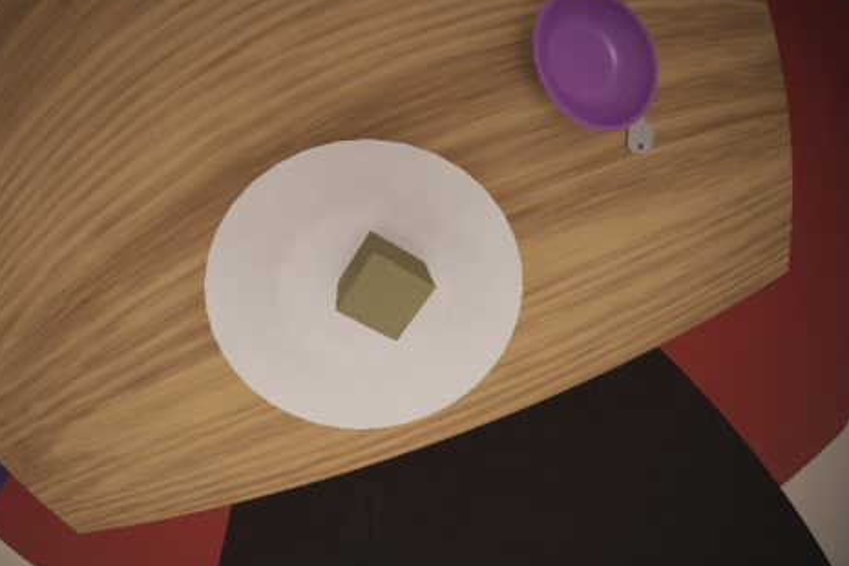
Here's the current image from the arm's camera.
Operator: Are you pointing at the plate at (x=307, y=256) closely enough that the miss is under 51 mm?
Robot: Yes
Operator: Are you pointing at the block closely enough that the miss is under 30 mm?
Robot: Yes
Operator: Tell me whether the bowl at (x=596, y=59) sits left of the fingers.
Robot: No
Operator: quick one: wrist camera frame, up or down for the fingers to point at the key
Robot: Up
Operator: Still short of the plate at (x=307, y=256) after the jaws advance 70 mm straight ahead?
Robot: Yes
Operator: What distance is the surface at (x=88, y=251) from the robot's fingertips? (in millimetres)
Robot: About 229 mm
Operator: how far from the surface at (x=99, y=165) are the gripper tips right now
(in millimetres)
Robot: About 226 mm
